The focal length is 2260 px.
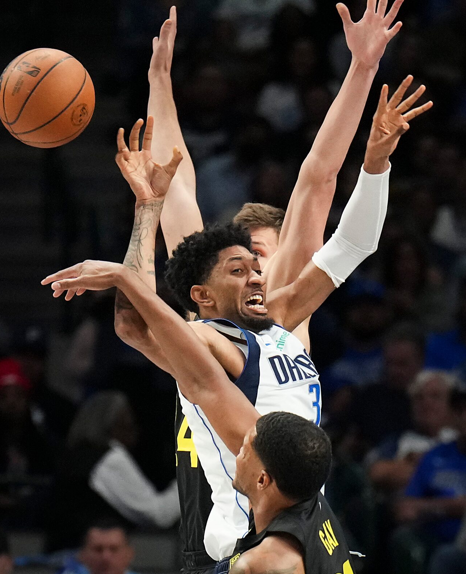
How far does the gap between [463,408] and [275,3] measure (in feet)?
27.8

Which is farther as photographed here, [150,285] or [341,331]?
[341,331]

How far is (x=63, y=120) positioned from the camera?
28.7ft

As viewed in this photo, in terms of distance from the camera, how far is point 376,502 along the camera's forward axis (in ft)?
45.1

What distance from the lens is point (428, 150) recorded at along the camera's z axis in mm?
19432

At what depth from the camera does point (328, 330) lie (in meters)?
16.6

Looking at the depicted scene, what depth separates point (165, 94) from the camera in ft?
32.5

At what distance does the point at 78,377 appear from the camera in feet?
58.7

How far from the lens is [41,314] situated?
20686 mm

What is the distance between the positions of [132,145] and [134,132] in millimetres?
57

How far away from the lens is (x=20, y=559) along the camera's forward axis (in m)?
14.4

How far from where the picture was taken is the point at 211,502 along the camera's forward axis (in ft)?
26.1

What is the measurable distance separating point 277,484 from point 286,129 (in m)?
13.4

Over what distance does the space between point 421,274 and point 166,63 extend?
25.0 ft

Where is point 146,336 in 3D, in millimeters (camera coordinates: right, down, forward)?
(-283, 164, 7429)

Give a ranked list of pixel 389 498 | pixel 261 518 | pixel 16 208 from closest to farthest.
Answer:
pixel 261 518 → pixel 389 498 → pixel 16 208

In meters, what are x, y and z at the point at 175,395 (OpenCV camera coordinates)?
(-0.40, 0.75, 15.58)

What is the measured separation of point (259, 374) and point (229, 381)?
0.33 metres

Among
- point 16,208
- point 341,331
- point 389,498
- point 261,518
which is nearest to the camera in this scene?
point 261,518

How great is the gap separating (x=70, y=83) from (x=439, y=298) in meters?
9.04

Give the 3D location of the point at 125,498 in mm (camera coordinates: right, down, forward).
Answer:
(-688, 1359, 14427)

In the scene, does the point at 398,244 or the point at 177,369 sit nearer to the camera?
the point at 177,369
